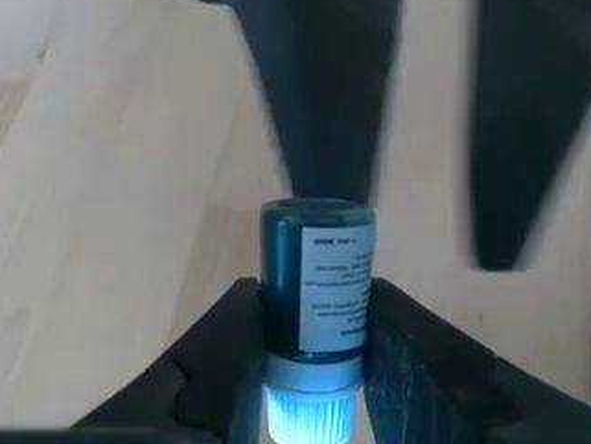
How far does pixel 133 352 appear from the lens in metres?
0.211

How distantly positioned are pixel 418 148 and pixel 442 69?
42mm

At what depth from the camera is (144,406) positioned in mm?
63

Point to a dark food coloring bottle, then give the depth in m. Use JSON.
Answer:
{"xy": [317, 279], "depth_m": 0.093}

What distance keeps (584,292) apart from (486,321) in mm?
37

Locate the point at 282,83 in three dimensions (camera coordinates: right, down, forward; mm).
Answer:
(-3, -27, 116)

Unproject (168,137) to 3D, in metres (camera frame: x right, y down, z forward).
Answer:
(-0.054, -0.036, 0.250)

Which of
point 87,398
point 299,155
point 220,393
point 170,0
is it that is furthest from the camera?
point 170,0

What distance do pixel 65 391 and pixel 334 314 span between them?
0.148 metres

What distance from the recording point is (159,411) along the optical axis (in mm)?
62

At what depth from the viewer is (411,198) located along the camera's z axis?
234mm

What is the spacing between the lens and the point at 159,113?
10.07 inches

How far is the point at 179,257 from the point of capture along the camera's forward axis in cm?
22.6

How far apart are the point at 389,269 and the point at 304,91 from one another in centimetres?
11.9

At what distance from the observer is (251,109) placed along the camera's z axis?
25.4 centimetres

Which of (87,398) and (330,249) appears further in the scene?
(87,398)

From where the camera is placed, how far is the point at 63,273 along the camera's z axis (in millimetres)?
225
